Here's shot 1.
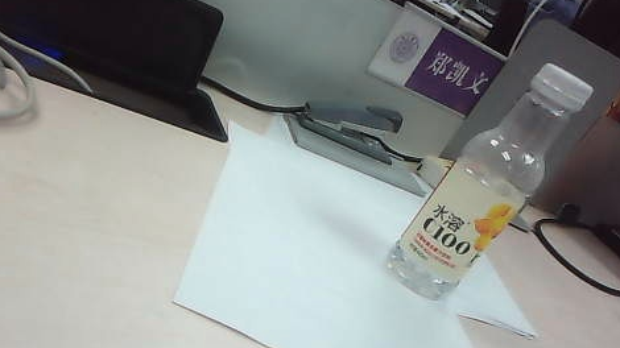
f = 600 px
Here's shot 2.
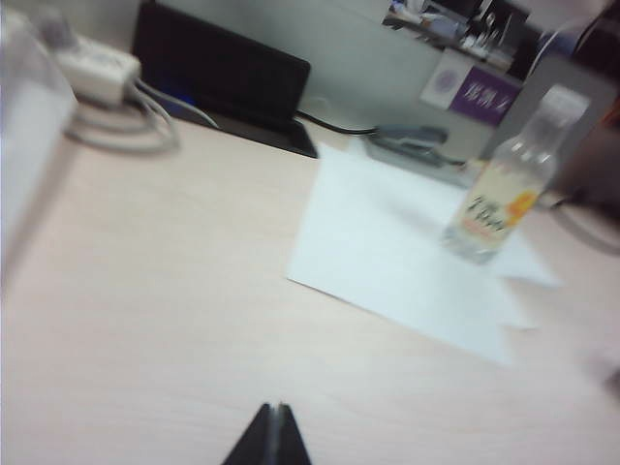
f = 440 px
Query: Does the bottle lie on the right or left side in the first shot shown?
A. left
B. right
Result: B. right
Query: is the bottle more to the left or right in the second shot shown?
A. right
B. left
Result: A. right
